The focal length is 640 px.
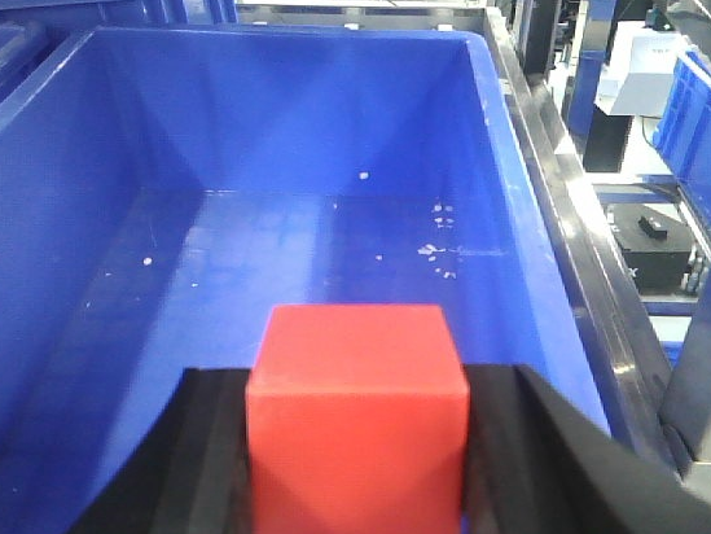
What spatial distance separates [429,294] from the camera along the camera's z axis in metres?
0.54

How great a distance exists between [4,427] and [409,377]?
1.370 ft

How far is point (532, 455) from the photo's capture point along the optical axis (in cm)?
9.0

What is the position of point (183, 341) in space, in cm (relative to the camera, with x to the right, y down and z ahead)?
(-13.2, 5.7, 50.2)

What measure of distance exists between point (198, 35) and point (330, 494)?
0.53 metres

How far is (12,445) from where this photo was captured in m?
0.43

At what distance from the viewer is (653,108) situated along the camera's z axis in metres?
1.48

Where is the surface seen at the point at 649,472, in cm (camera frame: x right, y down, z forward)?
(3.6, 2.5, 8.2)

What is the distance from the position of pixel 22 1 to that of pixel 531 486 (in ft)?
2.04

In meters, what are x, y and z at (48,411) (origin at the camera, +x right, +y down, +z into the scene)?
(-0.210, 0.099, 0.453)

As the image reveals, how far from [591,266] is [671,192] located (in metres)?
0.55

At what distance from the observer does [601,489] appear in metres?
0.07

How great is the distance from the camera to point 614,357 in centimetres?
49.0

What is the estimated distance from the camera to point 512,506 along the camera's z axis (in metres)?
0.08

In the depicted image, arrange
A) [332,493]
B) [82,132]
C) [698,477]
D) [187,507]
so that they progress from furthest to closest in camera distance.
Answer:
1. [82,132]
2. [698,477]
3. [332,493]
4. [187,507]

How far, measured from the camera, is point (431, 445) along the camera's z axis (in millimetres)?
100

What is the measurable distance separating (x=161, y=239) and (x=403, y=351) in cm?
52.3

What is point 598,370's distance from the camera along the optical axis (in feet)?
1.58

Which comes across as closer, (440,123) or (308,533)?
(308,533)

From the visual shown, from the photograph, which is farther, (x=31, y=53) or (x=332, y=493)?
(x=31, y=53)

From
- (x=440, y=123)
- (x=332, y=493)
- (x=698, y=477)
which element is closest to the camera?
(x=332, y=493)

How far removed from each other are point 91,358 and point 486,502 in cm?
45.7

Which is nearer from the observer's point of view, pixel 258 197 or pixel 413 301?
pixel 413 301
